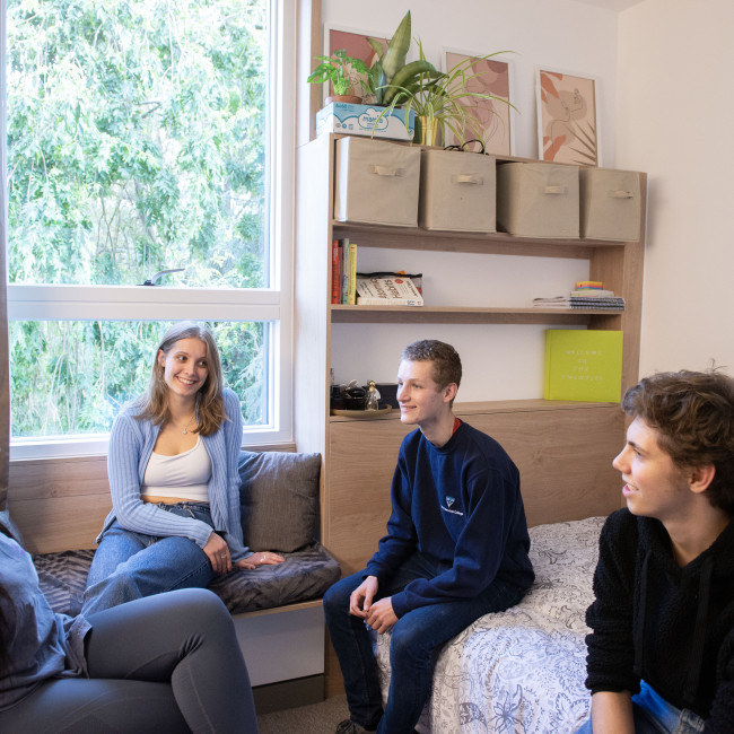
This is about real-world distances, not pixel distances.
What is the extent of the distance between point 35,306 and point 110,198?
0.45 meters

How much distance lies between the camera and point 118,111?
2.58 m

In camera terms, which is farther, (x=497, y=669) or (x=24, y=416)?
(x=24, y=416)

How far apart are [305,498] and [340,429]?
10.4 inches

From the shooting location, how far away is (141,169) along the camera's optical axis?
2623 mm

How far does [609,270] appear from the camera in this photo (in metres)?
3.29

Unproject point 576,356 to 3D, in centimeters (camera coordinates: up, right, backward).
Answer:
(5, 90, -323)

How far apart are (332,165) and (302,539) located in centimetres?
126

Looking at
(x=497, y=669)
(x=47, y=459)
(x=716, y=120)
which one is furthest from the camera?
(x=716, y=120)

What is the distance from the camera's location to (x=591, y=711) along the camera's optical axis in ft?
5.13

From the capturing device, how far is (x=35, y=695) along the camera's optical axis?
1.46 m

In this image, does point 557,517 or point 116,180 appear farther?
point 557,517

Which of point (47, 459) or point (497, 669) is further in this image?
point (47, 459)

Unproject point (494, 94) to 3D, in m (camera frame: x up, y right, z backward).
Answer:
(1.11, 0.52, -3.07)

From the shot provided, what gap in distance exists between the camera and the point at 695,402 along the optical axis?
4.27ft

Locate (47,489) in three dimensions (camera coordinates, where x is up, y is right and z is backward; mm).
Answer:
(-398, -1035, -2447)

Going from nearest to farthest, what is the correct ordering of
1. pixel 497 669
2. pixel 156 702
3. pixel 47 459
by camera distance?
1. pixel 156 702
2. pixel 497 669
3. pixel 47 459

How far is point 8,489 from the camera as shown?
237cm

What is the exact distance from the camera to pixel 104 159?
2568mm

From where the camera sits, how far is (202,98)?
8.85 ft

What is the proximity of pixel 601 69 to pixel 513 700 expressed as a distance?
2705 millimetres

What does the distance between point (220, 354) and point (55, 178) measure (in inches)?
31.9

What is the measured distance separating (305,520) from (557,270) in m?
1.59
